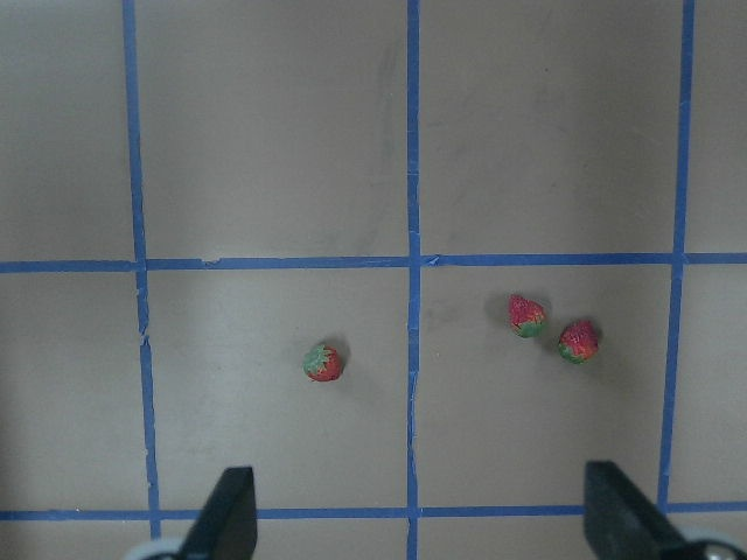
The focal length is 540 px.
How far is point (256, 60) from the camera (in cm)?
45.6
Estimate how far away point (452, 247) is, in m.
0.476
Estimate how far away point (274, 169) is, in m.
0.468
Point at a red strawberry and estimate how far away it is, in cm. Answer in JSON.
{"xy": [579, 341], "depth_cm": 45.9}
